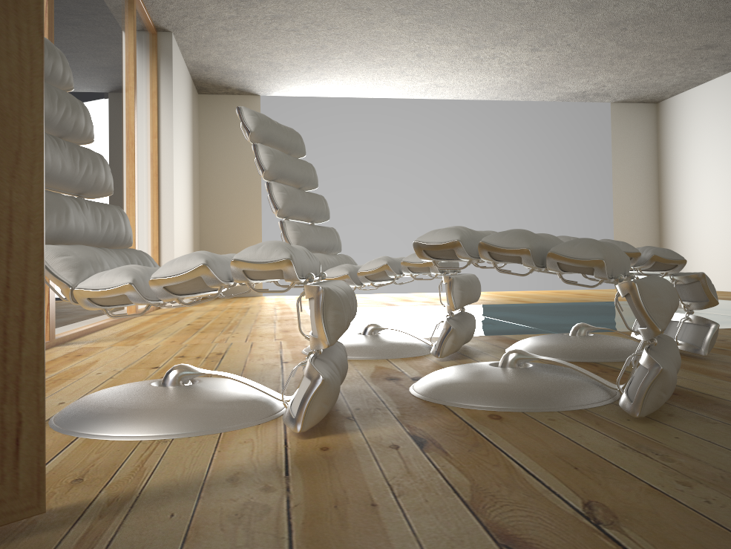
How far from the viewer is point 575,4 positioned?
5.29 m

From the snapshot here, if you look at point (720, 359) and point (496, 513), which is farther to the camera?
point (720, 359)

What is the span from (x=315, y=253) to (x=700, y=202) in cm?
684

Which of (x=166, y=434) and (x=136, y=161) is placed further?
(x=136, y=161)

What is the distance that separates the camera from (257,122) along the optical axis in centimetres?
254

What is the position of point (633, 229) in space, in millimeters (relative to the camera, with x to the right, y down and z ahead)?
(3522, -597, 8659)

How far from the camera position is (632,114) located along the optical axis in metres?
8.65

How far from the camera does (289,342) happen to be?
2.98 m

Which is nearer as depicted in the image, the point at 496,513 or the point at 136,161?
the point at 496,513

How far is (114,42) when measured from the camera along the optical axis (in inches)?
167

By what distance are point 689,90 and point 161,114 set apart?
6.26 m

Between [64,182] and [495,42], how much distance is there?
5.38 meters

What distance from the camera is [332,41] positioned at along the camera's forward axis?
6.07m

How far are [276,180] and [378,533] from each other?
198 cm

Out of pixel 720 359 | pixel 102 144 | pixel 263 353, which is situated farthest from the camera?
pixel 102 144

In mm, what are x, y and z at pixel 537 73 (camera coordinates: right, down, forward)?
(1910, -2224, 7241)

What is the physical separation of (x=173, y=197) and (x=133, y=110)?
1.15 m

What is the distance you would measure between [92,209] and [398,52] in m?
5.33

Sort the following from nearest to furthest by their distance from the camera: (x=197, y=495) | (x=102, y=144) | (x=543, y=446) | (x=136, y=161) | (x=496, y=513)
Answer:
(x=496, y=513) → (x=197, y=495) → (x=543, y=446) → (x=102, y=144) → (x=136, y=161)

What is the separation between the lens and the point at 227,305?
6.07m

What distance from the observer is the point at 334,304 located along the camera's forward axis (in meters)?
1.31

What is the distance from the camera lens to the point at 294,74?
23.3ft

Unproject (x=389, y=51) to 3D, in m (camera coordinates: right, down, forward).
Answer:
(0.23, -2.19, 6.40)
